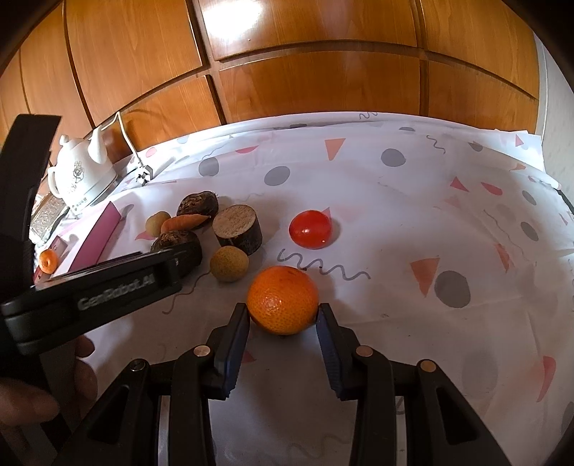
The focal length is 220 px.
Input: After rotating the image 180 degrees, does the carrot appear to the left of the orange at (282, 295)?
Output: No
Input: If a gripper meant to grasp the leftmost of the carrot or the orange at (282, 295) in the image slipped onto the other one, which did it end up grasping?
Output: The orange
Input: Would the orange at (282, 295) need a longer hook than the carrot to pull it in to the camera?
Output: No
